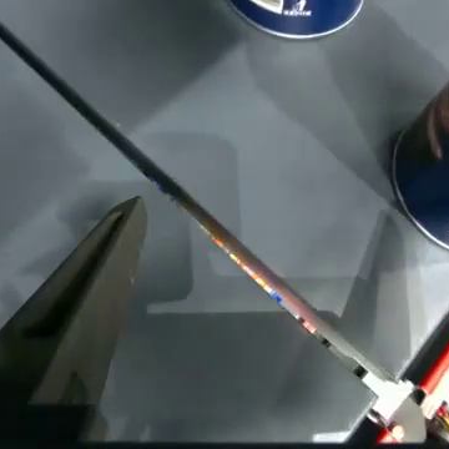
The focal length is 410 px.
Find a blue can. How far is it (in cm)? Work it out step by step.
Position in the image: (297, 19)
Edges: (247, 19), (352, 19)
Size in the image = 352 - 247 = 105 px
Actual size ≈ 4.7 cm
Distance = focal length × actual size / size in the image = 410 × 4.7 / 105 = 18.4 cm
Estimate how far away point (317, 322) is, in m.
0.15
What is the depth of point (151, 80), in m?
0.17
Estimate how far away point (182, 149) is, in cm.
16.2
